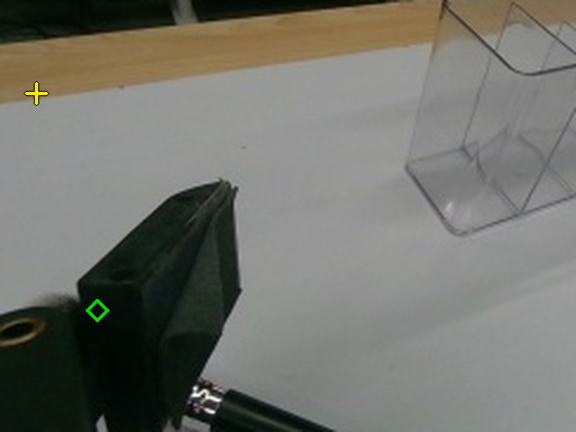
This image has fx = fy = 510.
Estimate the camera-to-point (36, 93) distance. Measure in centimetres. 35.3
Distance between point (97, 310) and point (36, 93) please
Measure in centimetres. 32.6
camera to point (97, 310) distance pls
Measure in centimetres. 7.1
